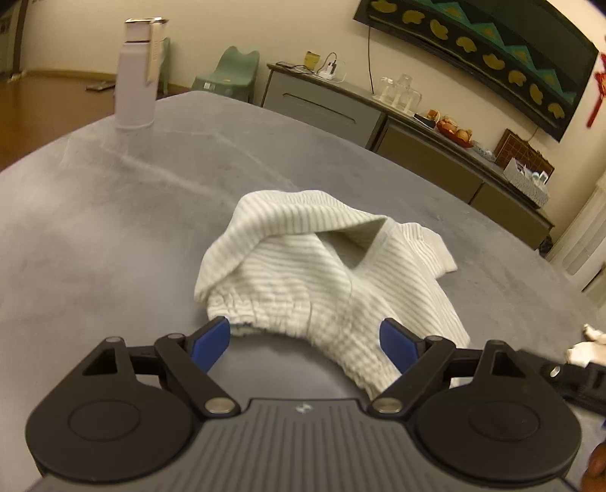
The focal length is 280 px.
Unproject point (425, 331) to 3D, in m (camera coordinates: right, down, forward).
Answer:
(0.076, 0.047, 0.165)

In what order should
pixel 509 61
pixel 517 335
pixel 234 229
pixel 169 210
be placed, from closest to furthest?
pixel 234 229 < pixel 169 210 < pixel 517 335 < pixel 509 61

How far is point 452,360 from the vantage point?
85 mm

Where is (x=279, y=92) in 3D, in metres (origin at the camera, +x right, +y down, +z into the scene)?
(-0.140, -0.856, 1.279)

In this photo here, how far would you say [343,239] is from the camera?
204 mm

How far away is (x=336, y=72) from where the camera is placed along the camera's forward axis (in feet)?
4.58

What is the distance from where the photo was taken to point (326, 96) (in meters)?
1.23

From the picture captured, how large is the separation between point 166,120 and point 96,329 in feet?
1.16

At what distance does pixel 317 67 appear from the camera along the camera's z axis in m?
1.37

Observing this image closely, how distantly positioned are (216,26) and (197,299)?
206.0 cm

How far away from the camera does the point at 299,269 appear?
176 mm

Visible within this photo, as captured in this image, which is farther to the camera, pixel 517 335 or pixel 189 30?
pixel 189 30

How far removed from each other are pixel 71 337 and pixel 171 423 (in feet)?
0.44

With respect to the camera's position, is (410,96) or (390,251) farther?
(410,96)

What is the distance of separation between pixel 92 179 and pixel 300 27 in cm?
168.0

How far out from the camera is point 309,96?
125.0cm

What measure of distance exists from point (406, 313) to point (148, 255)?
0.19m

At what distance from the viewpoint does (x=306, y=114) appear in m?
1.31

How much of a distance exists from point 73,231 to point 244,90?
5.245 ft

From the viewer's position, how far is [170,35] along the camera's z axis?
143.5 cm

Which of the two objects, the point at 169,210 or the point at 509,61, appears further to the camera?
the point at 509,61

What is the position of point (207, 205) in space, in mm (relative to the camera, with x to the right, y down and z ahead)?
(-92, -49, 249)

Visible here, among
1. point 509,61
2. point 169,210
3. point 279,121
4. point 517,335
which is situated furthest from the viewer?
point 509,61
